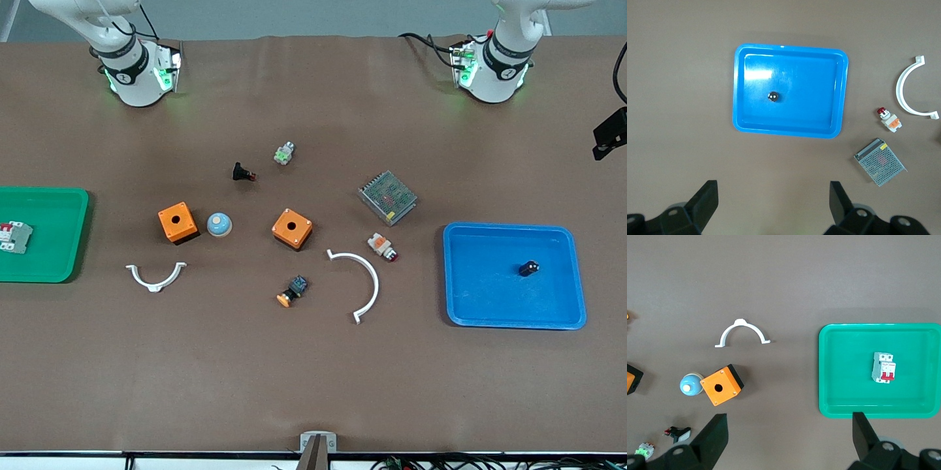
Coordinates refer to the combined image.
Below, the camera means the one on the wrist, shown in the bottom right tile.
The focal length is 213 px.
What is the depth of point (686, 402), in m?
0.623
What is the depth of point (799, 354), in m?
0.597
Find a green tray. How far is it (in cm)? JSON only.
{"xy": [846, 371], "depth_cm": 60.0}
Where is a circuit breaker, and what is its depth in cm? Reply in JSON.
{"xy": [884, 367], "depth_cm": 52.9}
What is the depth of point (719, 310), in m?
0.585
